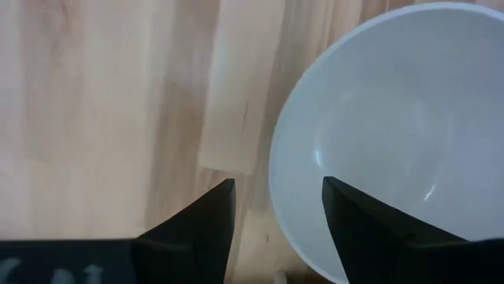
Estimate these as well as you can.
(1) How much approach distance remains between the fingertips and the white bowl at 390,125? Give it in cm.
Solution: The white bowl at 390,125: 7.2 centimeters.
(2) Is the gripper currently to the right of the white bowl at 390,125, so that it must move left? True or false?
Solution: false
